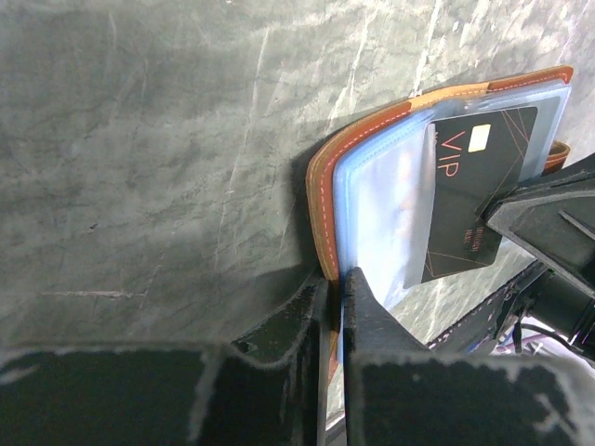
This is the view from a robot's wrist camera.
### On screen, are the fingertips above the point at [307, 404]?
Yes.

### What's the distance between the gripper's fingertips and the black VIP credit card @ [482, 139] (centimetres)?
Something like 7.9cm.

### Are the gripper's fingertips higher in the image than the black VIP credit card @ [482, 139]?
No.

